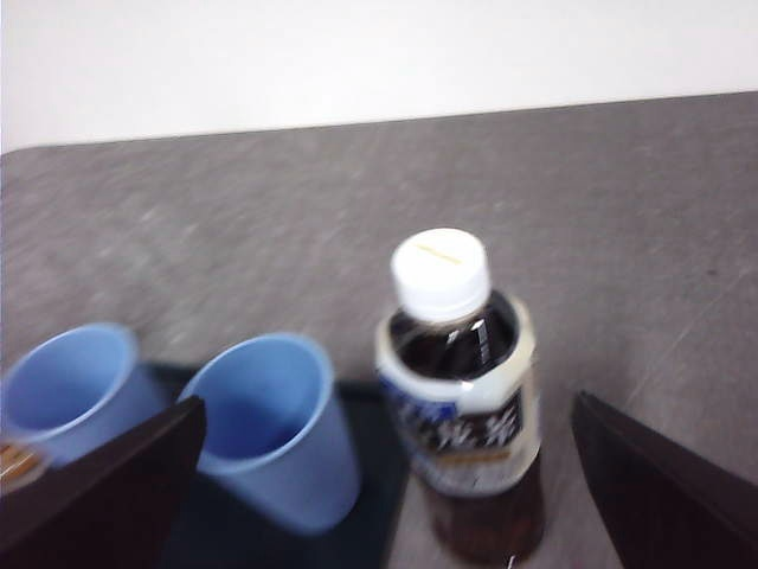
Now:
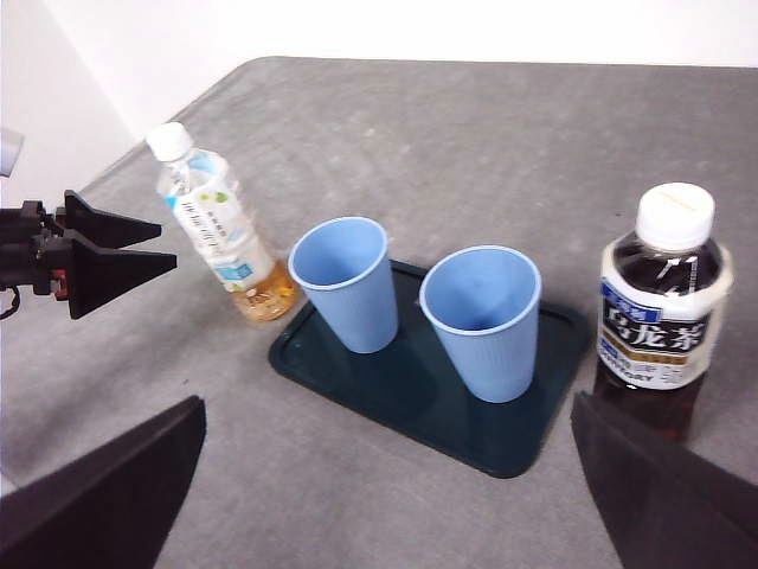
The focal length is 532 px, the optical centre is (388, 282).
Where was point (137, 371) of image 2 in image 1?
out of view
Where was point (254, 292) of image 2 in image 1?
out of view
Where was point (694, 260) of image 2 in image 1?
[481, 326]
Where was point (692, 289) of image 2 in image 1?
[487, 366]
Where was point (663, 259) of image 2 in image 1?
[444, 333]
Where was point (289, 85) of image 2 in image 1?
[50, 176]
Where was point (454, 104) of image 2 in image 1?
[243, 175]
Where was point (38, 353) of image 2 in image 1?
out of view
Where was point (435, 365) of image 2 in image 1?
[234, 502]
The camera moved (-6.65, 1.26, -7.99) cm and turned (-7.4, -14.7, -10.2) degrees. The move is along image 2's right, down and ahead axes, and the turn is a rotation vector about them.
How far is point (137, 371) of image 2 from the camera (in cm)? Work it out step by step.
In image 1: out of view, so can't triangulate
Estimated depth ≈ 54.6 cm
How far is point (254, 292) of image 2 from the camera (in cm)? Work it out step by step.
In image 1: out of view, so can't triangulate
Estimated depth ≈ 51.4 cm
